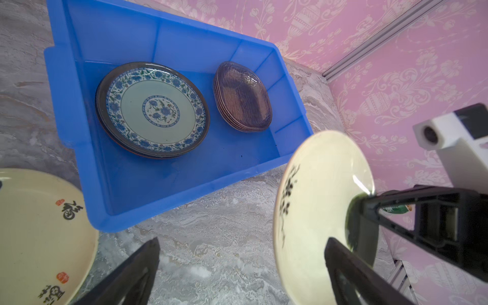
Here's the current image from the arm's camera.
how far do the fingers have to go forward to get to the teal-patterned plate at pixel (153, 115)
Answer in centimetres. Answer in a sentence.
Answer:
The remaining forward travel before the fingers are even with the teal-patterned plate at pixel (153, 115) is 19.4 centimeters.
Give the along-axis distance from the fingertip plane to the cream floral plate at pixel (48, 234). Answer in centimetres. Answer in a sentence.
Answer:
Ignoring sideways offset, the cream floral plate at pixel (48, 234) is ahead of the fingertips along the approach axis by 6.5 centimeters.
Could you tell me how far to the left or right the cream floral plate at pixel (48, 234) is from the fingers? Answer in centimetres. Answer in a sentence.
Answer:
Compared with the fingertips, the cream floral plate at pixel (48, 234) sits off to the side by 20.3 centimeters left.
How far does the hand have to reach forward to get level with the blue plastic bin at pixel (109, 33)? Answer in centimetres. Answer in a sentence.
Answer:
Along the tool axis, the blue plastic bin at pixel (109, 33) sits beyond the tool tip by 20.7 centimeters.
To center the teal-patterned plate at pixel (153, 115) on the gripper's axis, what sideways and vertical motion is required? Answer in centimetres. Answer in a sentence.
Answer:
In the wrist camera view, aligning the jaws with the teal-patterned plate at pixel (153, 115) takes a move of 13.1 centimeters left and 1.5 centimeters up.
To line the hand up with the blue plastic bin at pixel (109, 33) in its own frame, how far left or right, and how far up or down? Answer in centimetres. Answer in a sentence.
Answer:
The alignment correction needed for the blue plastic bin at pixel (109, 33) in the gripper's frame is 17.3 centimeters left and 11.5 centimeters up.
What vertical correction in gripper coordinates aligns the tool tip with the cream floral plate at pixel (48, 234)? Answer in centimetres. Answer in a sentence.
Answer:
The up/down move of the end effector in its own frame that lines it up with the cream floral plate at pixel (48, 234) is 6.8 centimeters down.
